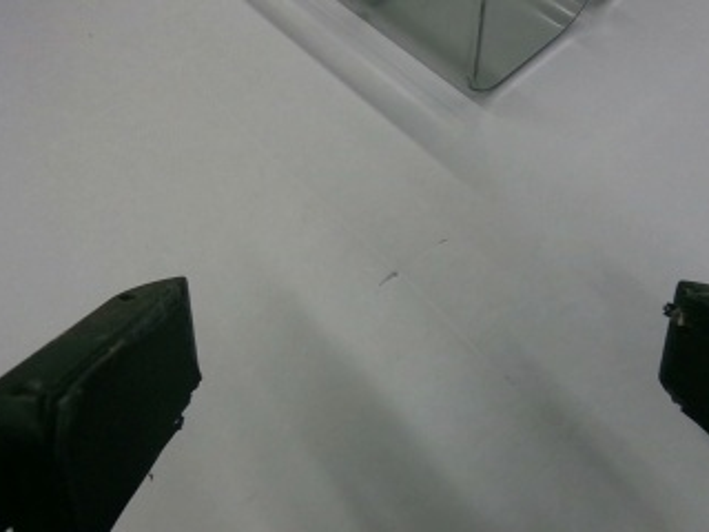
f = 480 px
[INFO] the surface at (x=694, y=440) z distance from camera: 112 mm.
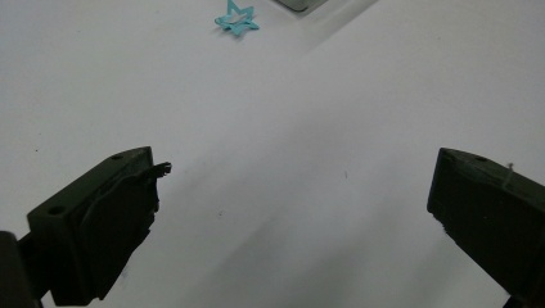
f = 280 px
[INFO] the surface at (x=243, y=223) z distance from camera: 136 mm.
